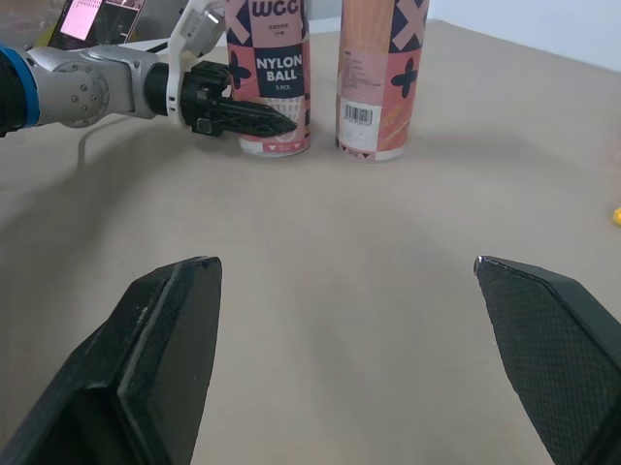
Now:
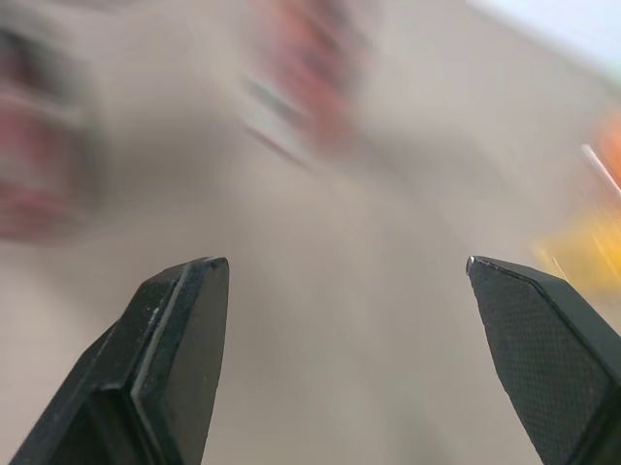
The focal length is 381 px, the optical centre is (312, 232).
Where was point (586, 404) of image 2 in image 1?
on the gripper
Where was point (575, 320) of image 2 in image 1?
on the gripper
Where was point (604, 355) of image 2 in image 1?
on the gripper
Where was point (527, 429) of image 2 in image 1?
on the gripper
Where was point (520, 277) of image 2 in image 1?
on the gripper
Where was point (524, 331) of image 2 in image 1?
on the gripper
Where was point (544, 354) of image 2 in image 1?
on the gripper
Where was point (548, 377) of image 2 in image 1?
on the gripper
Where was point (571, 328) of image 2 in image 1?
on the gripper
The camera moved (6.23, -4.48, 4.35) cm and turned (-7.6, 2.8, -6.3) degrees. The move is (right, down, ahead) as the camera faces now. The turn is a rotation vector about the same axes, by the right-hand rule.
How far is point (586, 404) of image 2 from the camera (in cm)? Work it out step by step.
In image 1: it moves with the camera, so can't triangulate
Depth ~ 5.9 cm
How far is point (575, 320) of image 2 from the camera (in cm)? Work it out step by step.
In image 1: it moves with the camera, so can't triangulate
Depth ~ 6.5 cm
